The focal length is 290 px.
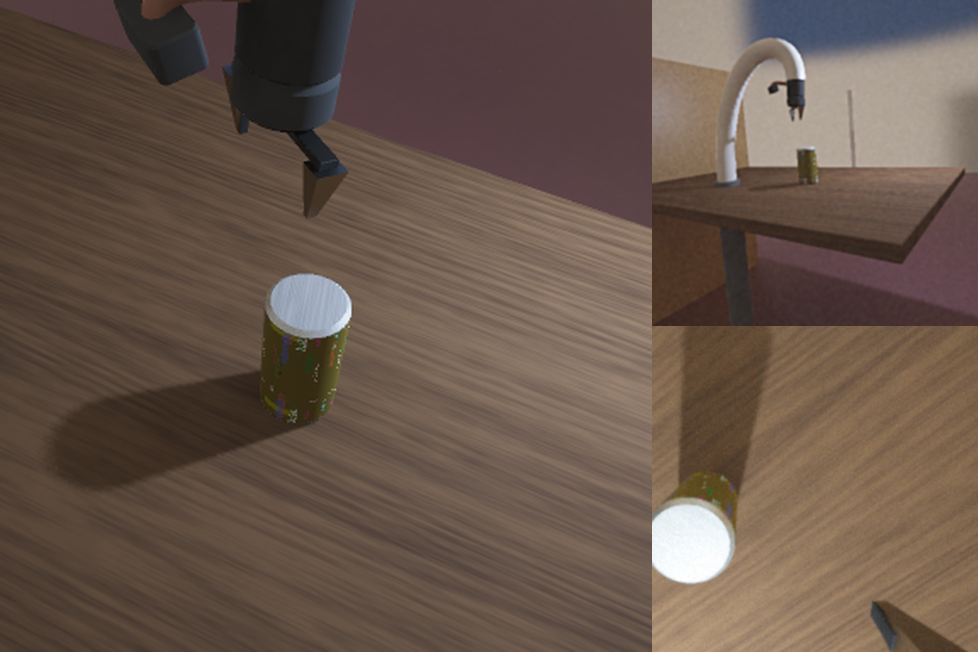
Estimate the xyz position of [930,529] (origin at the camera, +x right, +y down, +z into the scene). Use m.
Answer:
(0.130, 0.050, 0.376)

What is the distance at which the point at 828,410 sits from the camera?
313 mm

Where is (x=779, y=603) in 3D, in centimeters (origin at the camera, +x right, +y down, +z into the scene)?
(-4.7, 14.4, 35.0)

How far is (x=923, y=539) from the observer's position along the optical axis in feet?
1.235

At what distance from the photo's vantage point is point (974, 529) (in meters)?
0.390

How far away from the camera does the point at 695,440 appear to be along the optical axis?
28.3cm

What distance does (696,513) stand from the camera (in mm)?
182

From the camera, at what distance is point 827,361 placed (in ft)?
0.991

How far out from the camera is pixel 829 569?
35.6 centimetres

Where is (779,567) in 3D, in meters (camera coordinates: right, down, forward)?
(-0.045, 0.095, 0.339)

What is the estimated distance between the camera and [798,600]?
0.356 meters

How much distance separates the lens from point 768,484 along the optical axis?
314mm
